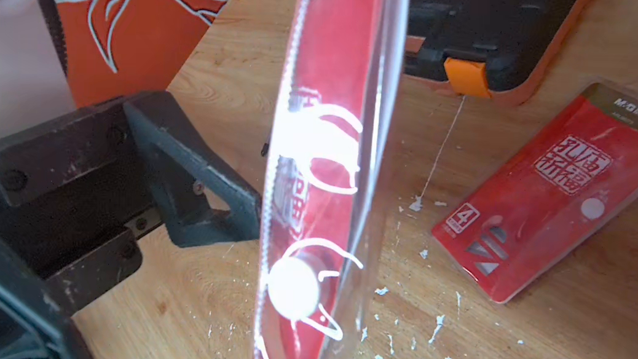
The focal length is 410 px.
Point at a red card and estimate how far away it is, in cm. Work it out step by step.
Location: (605, 149)
Endpoints: (528, 143), (602, 224)
Size in the image = √((602 − 528)² + (224 − 143)²) = 110 px
True size ≈ 7.5 cm
Distance from the camera = focal length × true size ÷ size in the image = 410 × 7.5 ÷ 110 = 28.0 cm
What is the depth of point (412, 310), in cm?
31.9
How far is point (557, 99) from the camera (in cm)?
33.2
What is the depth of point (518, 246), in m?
0.289
